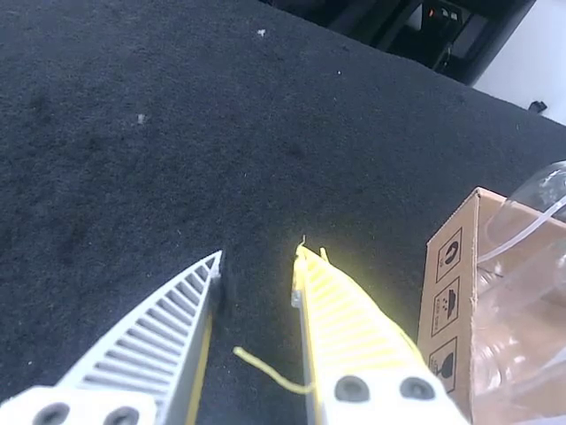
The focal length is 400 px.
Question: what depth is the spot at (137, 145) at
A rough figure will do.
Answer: 25 cm

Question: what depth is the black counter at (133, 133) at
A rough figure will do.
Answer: 25 cm

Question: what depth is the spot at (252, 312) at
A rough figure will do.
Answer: 20 cm

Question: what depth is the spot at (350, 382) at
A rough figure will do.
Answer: 8 cm

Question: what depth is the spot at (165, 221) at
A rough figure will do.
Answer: 22 cm

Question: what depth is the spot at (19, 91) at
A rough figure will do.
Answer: 25 cm

